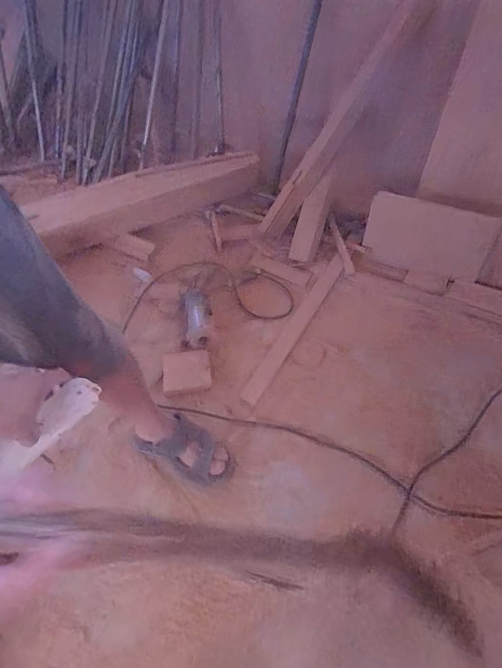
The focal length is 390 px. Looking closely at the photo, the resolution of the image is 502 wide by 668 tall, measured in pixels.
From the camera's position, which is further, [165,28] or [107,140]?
[107,140]

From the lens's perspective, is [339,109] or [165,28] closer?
[339,109]

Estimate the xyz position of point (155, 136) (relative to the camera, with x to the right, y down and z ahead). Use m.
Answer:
(-0.490, -1.013, 1.909)

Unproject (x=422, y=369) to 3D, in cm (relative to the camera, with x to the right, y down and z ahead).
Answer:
(49.6, 9.8, 115.1)

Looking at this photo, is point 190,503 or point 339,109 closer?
point 190,503

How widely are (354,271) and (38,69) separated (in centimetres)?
176.4

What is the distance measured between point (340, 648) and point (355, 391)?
0.563 metres

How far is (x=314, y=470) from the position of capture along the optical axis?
3.115 ft

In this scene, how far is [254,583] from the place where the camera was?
818mm

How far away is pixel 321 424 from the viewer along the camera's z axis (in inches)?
40.20

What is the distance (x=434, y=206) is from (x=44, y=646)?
1409mm

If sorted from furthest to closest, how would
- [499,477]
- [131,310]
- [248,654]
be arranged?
[131,310], [499,477], [248,654]

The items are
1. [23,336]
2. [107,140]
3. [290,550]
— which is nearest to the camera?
[23,336]

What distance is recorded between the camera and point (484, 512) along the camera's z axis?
881 mm

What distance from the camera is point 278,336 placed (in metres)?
1.256

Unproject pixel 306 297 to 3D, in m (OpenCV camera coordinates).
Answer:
(0.187, -0.129, 1.313)

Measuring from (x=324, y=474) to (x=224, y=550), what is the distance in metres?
0.268

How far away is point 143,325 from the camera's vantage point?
125.5 cm

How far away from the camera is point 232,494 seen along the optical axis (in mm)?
915

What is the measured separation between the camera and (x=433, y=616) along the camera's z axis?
743 mm

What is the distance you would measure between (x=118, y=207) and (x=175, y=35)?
2.467ft

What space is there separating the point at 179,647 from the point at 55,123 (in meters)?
2.117

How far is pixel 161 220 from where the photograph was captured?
1.541m
